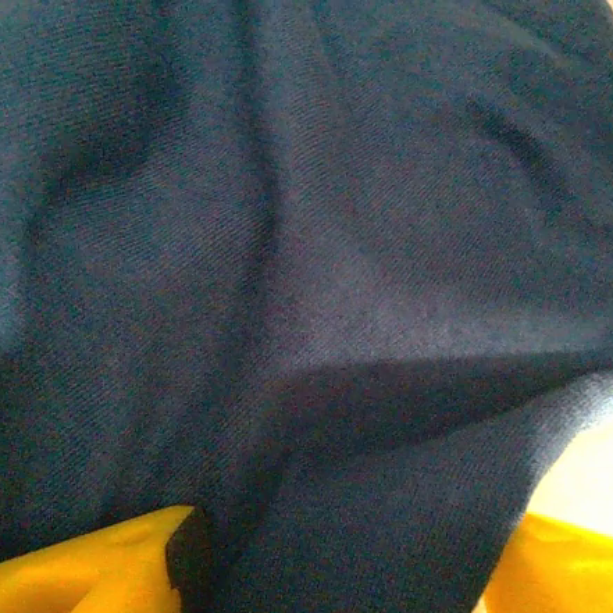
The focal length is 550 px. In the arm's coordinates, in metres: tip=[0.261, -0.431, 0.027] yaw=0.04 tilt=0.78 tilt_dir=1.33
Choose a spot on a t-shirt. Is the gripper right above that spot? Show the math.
T-shirt: pixel (303, 250)
Spot straight below the gripper: (340, 536)
Error right in the picture ≈ -0.007 m
Error up in the picture ≈ 0.050 m
Picture right, in the arm's axes = (cos(yaw), sin(yaw)) = (cos(0.04), sin(0.04)) = (0.999, 0.040)
Picture up, in the arm's axes = (-sin(yaw), cos(yaw)) = (-0.040, 0.999)
Move = error right × picture right + error up × picture up = -0.007 × (0.999, 0.040) + 0.050 × (-0.040, 0.999) = (-0.009, 0.050) m
Goal = tip + move = (0.261, -0.431) + (-0.009, 0.050) = (0.252, -0.381) m
Length of the move = √((-0.009)² + 0.050²) = 0.051 m
Lined up (within 0.02 m)? 0.051 ≥ 0.02, so no
